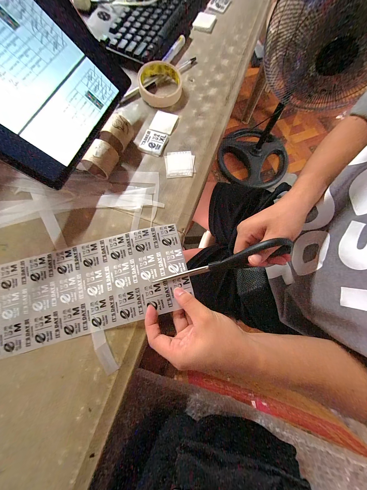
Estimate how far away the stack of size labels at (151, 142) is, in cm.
31.4
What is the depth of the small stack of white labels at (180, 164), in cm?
30.3
